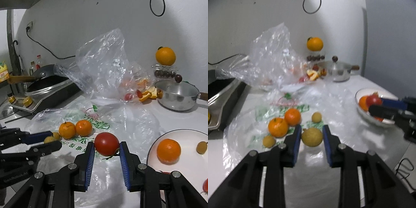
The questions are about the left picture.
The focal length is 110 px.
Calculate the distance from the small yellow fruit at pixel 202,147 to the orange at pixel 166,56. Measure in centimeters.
approx. 40.1 centimeters
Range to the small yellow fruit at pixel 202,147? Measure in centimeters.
approx. 15.9 centimeters
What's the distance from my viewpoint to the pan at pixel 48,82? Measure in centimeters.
approx. 46.2 centimeters
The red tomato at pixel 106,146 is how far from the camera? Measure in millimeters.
approx. 110 millimeters
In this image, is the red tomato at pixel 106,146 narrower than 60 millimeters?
yes
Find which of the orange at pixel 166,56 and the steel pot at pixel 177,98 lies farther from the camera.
the orange
